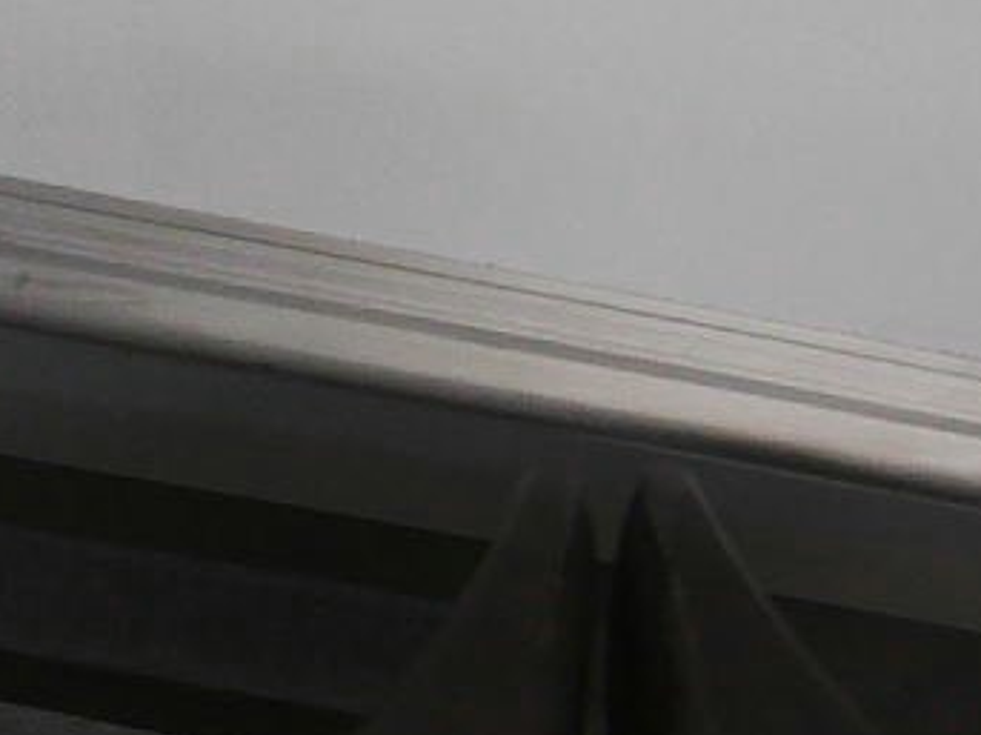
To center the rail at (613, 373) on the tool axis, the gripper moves 0.001 meters to the right and 0.023 meters down.
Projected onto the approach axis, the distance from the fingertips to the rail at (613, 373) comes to 0.075 meters.
